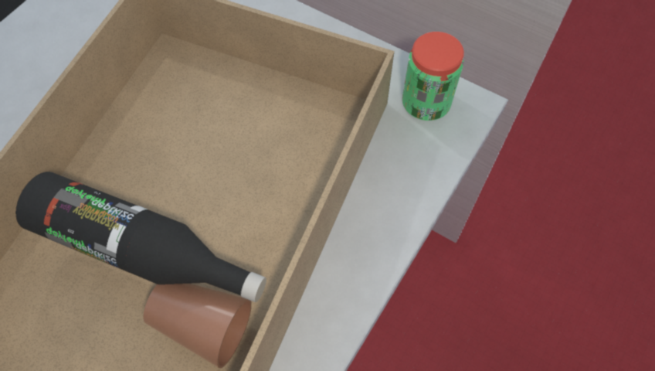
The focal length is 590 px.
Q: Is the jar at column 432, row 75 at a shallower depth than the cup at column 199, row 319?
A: nope
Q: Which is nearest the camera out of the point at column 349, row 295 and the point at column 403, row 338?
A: point at column 349, row 295
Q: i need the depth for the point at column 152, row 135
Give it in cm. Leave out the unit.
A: 88
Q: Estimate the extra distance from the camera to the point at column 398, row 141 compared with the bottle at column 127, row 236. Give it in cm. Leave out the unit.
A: 21
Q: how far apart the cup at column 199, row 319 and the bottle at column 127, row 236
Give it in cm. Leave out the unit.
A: 12
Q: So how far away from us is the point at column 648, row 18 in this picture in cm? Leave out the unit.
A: 213
